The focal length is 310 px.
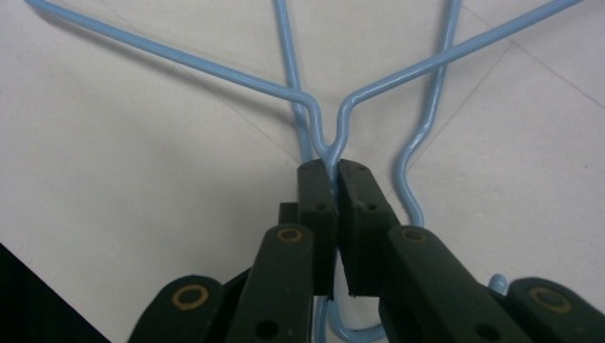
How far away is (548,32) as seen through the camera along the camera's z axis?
123 millimetres

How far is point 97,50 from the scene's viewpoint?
135mm

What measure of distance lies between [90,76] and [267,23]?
0.08 m

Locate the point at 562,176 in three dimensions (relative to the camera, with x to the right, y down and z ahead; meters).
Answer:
(0.103, 0.002, 0.121)

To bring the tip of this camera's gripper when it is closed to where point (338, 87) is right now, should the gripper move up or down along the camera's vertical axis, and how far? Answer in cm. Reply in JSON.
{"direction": "up", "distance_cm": 4.3}

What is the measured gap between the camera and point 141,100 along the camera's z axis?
0.435 ft

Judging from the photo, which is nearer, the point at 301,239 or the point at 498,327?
the point at 498,327

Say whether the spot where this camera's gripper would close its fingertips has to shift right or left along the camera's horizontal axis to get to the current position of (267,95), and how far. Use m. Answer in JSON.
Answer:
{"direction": "left", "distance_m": 0.023}

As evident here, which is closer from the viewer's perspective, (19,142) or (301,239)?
(301,239)

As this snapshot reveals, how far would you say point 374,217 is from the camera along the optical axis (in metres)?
0.07

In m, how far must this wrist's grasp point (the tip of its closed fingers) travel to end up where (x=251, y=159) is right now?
0.04

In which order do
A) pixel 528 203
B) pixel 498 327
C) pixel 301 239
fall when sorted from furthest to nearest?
pixel 528 203 → pixel 301 239 → pixel 498 327

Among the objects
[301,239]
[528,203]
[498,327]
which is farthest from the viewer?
[528,203]

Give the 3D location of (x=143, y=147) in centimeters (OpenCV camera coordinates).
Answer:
(-6.7, -1.0, 13.2)

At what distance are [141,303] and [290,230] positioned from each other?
0.10 m

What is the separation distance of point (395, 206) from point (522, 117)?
62 mm

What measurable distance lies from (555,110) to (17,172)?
227 mm

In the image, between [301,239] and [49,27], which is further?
[49,27]

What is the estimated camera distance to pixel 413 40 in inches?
4.97

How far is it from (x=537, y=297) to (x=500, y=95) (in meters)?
0.09

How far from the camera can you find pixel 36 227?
132mm

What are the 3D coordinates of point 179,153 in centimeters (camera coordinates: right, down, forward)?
(-5.2, -0.8, 13.1)

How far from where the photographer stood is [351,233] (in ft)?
0.25

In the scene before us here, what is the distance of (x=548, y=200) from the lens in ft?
0.40

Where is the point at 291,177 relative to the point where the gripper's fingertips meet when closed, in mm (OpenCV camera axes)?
(-13, -6, 15)

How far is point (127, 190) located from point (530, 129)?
0.17 meters

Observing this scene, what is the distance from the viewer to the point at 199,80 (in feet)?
0.43
